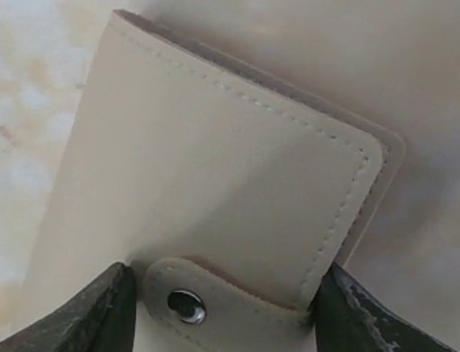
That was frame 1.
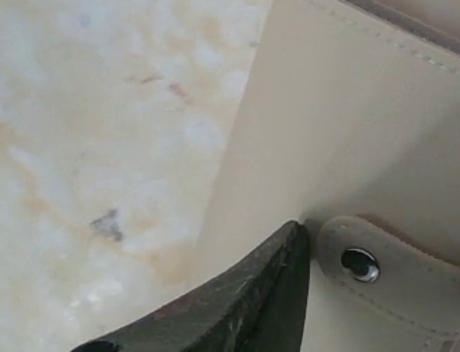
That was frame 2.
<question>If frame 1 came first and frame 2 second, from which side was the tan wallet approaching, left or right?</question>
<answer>left</answer>
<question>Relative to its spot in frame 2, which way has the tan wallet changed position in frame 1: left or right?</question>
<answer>left</answer>
